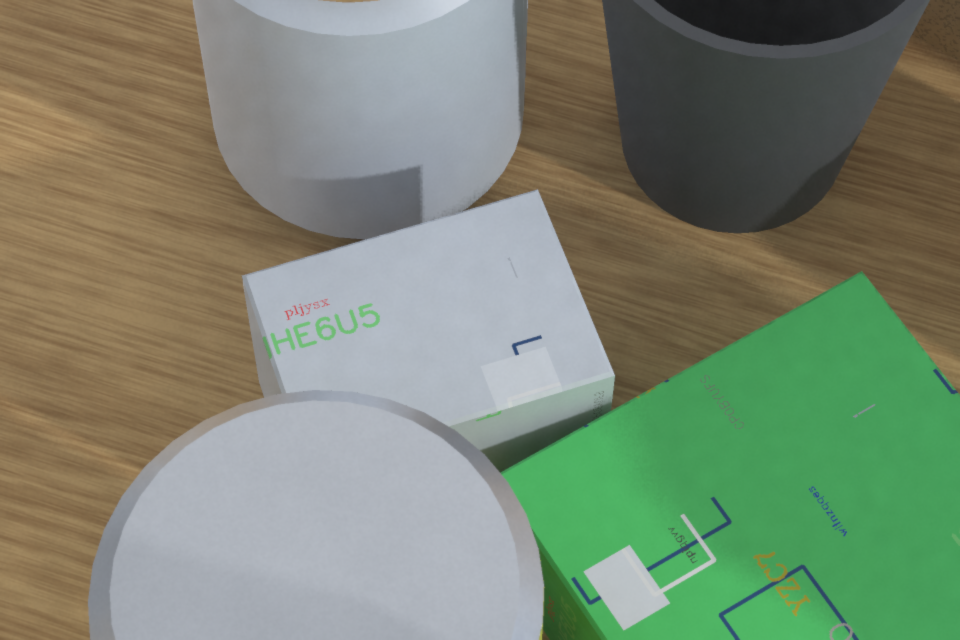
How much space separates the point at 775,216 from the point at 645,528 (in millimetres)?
101

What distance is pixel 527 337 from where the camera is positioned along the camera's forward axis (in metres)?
0.49

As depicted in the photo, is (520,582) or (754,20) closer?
(520,582)

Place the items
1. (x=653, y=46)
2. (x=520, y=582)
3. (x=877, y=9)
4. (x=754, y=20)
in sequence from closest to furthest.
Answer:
(x=520, y=582) < (x=653, y=46) < (x=877, y=9) < (x=754, y=20)

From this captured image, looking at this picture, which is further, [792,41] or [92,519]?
[792,41]

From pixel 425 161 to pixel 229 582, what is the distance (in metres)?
0.15

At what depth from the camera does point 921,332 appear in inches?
21.36

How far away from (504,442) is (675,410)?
35mm

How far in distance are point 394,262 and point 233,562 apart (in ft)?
0.37

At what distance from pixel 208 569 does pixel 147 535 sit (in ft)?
0.04

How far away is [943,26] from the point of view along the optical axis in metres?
0.57

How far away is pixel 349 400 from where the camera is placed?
0.41 meters

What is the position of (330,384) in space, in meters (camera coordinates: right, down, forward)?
(-0.029, 0.013, 0.481)

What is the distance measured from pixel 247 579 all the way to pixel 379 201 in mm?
154

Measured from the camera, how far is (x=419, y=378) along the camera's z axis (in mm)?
482

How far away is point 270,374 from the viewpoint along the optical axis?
49.5 cm

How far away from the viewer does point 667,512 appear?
0.48 metres

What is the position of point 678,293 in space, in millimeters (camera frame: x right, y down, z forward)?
(44, -6, 547)

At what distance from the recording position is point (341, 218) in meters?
0.54

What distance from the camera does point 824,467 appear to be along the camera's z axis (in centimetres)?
48.5

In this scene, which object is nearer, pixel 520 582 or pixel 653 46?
pixel 520 582

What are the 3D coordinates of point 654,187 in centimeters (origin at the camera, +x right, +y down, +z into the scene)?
(3.9, -3.0, 55.1)

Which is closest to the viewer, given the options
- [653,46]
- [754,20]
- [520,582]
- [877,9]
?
[520,582]
